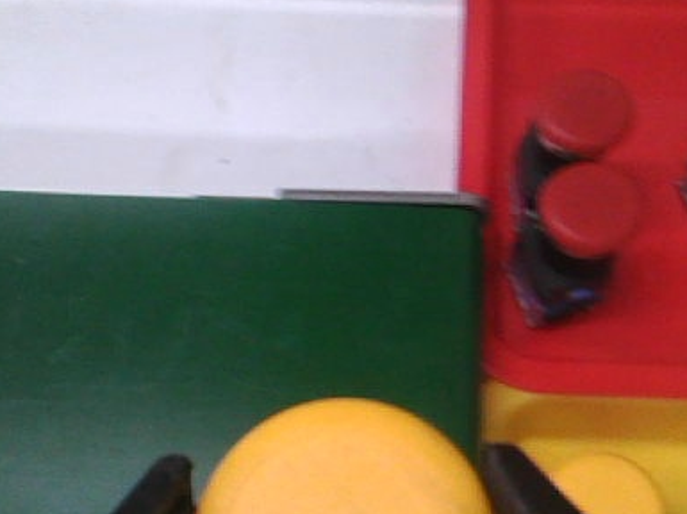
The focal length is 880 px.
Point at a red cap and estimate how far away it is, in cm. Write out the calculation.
Position in the image: (589, 202)
Edges: (539, 210), (637, 210)
Size in pixels = 637 - 539 = 98 px
Physical size ≈ 3.4 cm
Depth = focal length × physical size / size in pixels = 880 × 3.4 / 98 = 30.5 cm
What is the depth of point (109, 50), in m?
0.444
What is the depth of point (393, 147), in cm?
41.9
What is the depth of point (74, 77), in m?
0.438
